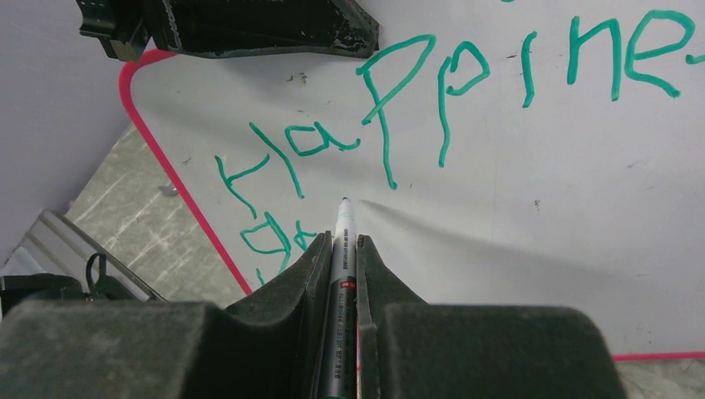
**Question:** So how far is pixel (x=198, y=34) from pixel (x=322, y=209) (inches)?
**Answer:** Estimated: 4.5 inches.

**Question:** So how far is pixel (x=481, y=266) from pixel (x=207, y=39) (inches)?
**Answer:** Estimated: 7.5 inches.

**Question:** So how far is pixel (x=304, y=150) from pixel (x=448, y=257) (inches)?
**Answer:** Estimated: 4.3 inches.

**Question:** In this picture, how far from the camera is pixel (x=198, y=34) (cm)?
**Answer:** Close to 13.9 centimeters.

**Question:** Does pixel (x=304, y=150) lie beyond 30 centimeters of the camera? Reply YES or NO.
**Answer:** NO

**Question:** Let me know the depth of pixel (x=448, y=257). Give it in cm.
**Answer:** Close to 22.3 centimeters.

